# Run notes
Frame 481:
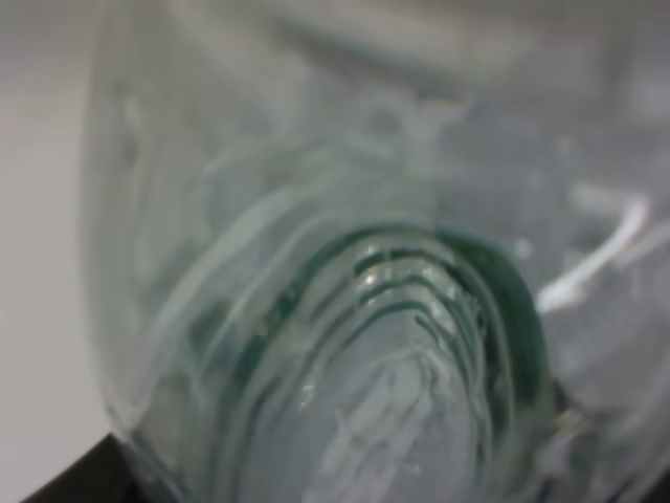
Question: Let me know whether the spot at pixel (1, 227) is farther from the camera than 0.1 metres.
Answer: Yes.

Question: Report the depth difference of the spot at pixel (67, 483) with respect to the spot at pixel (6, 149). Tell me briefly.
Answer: Around -0.10 metres, I think.

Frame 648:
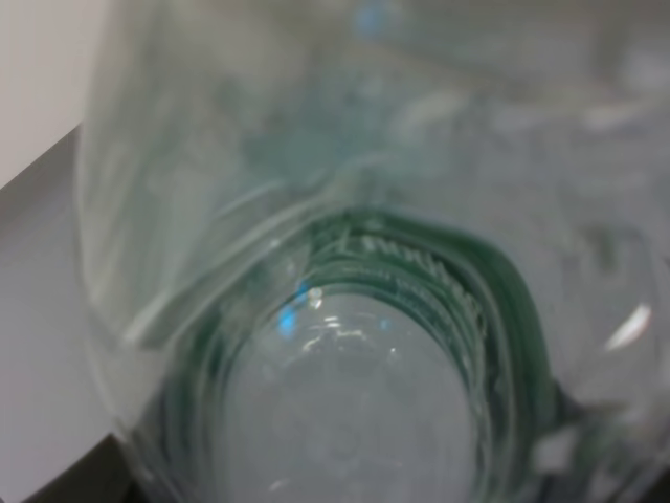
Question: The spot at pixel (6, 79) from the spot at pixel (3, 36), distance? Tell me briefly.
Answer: My estimate is 0.02 metres.

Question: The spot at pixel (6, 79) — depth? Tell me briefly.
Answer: Estimated at 0.27 metres.

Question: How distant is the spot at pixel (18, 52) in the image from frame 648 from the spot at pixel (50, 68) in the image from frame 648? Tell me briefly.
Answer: I get 0.02 metres.

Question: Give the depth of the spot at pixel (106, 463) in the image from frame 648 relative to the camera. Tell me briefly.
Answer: Close to 0.09 metres.

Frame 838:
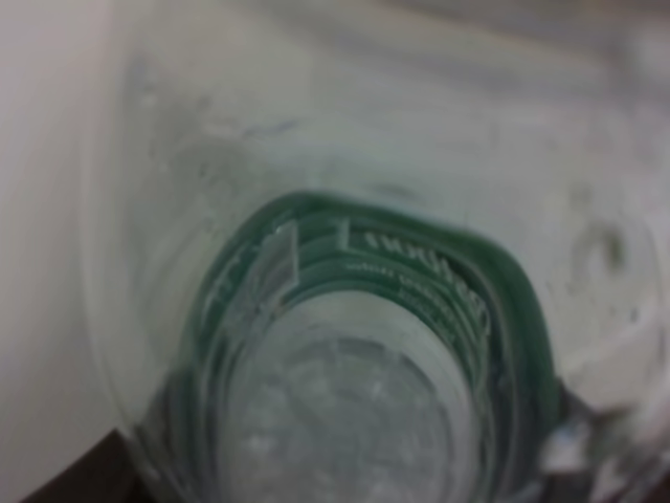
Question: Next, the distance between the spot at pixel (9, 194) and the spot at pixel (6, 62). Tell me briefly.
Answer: About 0.05 metres.

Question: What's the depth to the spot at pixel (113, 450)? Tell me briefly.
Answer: The camera is 0.09 metres from the spot at pixel (113, 450).

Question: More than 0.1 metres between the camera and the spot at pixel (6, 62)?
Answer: Yes.

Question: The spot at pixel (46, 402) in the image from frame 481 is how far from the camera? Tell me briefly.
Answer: 0.23 metres, roughly.

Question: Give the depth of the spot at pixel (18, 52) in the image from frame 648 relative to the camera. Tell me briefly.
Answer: 0.26 metres, roughly.

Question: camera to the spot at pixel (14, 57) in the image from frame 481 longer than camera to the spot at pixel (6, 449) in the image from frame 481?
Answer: No.

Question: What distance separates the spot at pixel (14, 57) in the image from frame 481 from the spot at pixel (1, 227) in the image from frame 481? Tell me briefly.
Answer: About 0.05 metres.

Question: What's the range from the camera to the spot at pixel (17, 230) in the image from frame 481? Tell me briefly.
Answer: Approximately 0.19 metres.

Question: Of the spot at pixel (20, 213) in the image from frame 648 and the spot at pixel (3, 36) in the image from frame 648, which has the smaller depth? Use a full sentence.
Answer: The spot at pixel (3, 36) in the image from frame 648 is closer.

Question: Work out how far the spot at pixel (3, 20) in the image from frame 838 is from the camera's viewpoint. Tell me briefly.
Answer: 0.20 metres or so.

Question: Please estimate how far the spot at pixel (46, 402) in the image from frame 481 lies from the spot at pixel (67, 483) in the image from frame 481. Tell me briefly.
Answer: Straight line: 0.17 metres.

